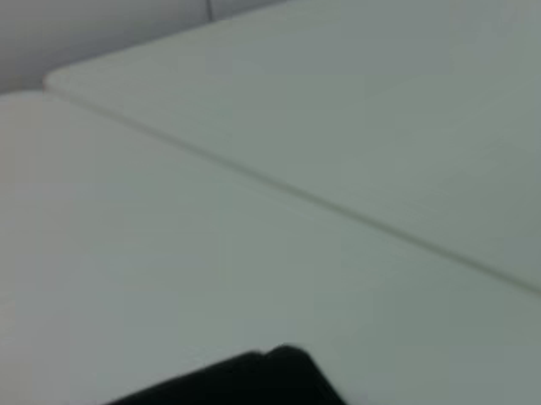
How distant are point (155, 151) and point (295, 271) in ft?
0.589

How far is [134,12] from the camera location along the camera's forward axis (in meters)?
0.840

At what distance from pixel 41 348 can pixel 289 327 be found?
101mm

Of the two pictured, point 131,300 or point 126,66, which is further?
point 126,66

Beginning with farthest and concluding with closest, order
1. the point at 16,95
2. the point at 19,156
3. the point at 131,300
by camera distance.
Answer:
the point at 16,95, the point at 19,156, the point at 131,300

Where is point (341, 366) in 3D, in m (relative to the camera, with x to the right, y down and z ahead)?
(0.027, 0.064, 0.393)

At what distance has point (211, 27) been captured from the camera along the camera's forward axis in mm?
841

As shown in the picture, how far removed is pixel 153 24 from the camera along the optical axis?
2.797 feet

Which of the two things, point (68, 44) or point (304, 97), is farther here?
point (68, 44)

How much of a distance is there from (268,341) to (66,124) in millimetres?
302

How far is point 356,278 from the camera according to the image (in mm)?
454

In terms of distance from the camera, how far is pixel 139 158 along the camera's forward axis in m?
0.606

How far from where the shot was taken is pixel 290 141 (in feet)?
1.993

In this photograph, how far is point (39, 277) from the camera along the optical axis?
48.5 centimetres

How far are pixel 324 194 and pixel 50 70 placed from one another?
1.157ft

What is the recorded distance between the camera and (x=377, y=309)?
42.9 centimetres

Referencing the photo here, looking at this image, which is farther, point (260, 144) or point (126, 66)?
point (126, 66)

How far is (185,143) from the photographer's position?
2.039ft

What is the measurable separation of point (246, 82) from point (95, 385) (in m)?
0.351

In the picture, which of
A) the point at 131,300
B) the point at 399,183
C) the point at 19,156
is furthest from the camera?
the point at 19,156

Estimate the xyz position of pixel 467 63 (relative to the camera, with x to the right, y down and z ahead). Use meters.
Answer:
(0.135, -0.096, 0.706)

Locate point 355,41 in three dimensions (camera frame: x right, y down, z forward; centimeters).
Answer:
(6.3, -12.0, 77.3)

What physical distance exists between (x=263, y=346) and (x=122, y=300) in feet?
0.255
